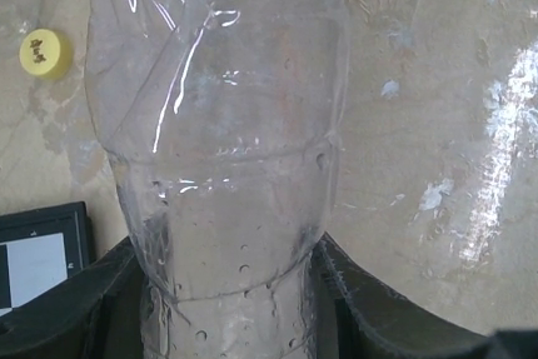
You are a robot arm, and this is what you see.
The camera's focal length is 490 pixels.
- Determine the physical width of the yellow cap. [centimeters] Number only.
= 3.1
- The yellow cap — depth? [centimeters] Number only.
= 29.0
